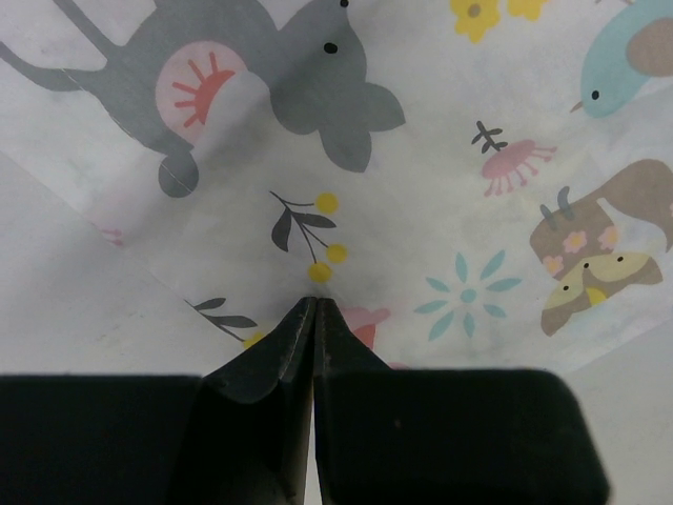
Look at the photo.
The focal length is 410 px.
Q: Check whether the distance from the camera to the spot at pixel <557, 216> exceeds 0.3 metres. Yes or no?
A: No.
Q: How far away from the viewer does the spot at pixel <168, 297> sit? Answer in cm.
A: 13.7 centimetres.
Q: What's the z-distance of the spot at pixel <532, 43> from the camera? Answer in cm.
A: 11.2 centimetres.
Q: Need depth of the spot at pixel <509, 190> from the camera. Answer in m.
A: 0.134 metres.
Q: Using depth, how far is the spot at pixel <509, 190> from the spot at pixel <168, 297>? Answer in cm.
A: 11.8 centimetres.
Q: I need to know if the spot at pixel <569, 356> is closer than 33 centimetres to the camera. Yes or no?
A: Yes.
